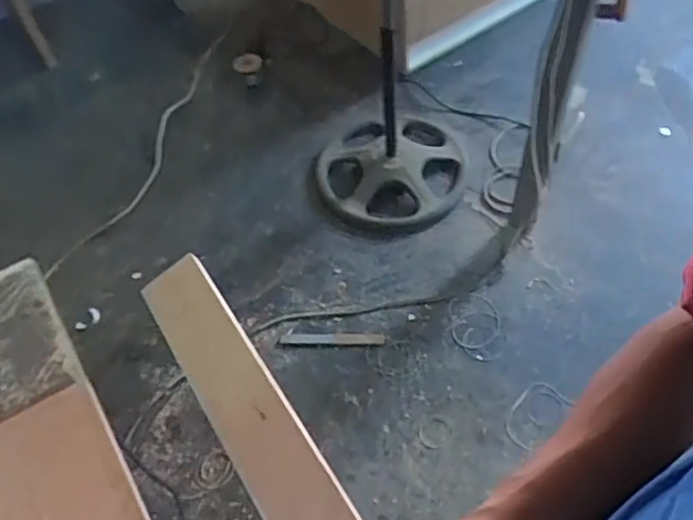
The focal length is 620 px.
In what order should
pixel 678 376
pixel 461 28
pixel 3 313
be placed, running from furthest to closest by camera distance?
pixel 461 28, pixel 3 313, pixel 678 376

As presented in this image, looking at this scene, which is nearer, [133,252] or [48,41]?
[133,252]

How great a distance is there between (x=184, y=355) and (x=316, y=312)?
1.01 m

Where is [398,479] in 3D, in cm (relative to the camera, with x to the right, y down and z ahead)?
(11.6, 48.9, 137.4)

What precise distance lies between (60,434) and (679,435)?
580 millimetres

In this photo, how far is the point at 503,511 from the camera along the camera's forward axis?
44.6 centimetres

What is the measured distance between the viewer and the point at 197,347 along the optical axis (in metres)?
0.65

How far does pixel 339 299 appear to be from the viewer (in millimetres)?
1681

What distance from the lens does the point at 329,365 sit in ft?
5.10

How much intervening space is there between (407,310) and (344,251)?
10.54 inches

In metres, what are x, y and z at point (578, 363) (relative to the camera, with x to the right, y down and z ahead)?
(0.574, 0.256, 1.498)

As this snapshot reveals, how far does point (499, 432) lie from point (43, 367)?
1.03m

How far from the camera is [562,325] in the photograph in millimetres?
1559

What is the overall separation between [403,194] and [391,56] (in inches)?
16.52

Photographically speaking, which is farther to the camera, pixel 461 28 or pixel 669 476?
pixel 461 28

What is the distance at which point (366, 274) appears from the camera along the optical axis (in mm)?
1698

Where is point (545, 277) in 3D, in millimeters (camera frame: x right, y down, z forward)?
(534, 46, 1629)

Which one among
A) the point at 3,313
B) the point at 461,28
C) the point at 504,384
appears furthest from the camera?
the point at 461,28

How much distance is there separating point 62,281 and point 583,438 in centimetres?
169.8

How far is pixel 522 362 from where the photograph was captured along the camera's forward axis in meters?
1.51

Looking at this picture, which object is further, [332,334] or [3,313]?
[332,334]

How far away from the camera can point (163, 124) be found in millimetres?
2053

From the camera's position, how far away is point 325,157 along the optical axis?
1996 millimetres
